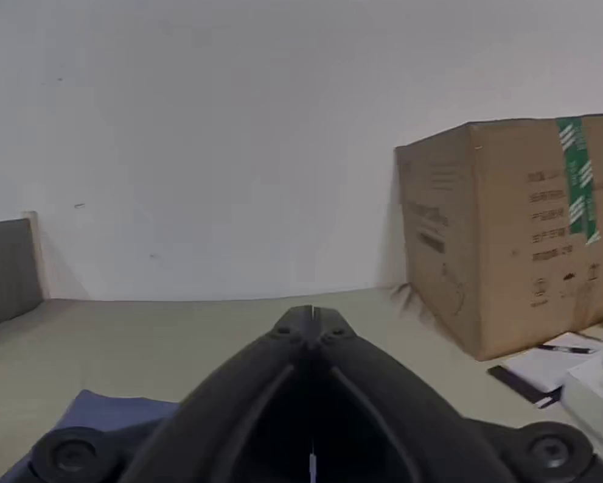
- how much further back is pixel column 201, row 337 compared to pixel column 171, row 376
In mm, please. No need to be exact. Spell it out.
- two hundred twelve millimetres
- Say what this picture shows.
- A dark gripper reaches over a pale surface with a blue item partly behind it, a large cardboard box on the right and a plain white wall at the back.
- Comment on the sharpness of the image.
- The image is somewhat soft, with fine details such as the small printed text blurred.
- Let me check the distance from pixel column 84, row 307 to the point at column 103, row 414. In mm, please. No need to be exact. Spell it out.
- seven hundred eighty-seven millimetres
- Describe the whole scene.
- A pale greenish-beige surface stretches back to a plain white wall with a few small marks on it. A large brown cardboard box with printed text and green-and-white tape stands on the right, near some white items and a dark object, while part of a grey object shows at the left edge. In the foreground, the black gripper partly covers something flat and blue.
